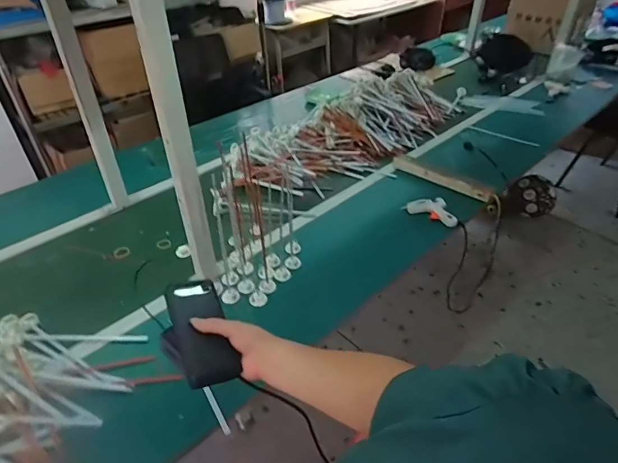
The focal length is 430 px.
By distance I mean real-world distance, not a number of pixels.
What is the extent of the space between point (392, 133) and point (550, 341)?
3.202 feet

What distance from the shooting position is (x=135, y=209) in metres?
1.230

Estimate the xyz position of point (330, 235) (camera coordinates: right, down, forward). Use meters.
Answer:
(0.072, 0.012, 1.421)

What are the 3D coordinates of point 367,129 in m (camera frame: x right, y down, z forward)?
(0.205, -0.362, 1.511)

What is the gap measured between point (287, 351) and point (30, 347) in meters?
0.611

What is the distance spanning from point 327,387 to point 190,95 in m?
2.388

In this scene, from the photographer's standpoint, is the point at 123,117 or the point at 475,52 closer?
the point at 475,52

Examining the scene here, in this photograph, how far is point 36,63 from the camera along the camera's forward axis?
86.84 inches

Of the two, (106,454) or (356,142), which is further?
(356,142)

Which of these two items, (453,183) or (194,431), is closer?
(194,431)

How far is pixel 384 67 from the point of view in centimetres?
200.4

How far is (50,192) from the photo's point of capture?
1.506 metres

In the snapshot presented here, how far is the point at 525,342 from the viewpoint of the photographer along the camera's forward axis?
5.317 feet

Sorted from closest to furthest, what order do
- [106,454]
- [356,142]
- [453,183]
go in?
[106,454] → [453,183] → [356,142]

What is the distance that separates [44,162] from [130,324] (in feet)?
5.433

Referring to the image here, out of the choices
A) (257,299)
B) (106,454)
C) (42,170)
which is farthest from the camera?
(42,170)

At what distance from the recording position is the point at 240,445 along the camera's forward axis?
1364mm

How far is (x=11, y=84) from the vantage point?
6.178 feet

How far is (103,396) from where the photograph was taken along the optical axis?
2.574 ft

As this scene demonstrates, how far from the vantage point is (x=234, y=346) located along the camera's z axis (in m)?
0.594

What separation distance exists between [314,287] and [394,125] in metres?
0.660

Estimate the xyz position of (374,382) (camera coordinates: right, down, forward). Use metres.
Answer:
(0.080, 0.184, 0.521)

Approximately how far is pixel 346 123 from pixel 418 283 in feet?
2.538
